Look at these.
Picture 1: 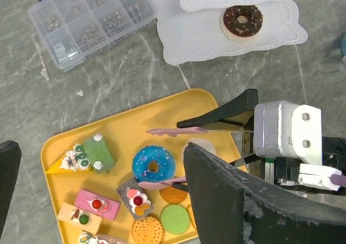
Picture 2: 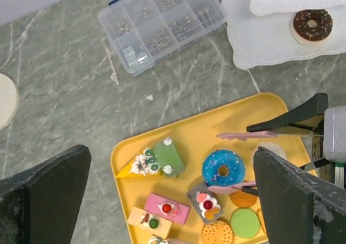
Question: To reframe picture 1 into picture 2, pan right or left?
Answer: left

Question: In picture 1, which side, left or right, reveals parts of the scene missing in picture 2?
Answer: right

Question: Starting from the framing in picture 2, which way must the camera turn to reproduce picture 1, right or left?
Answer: right

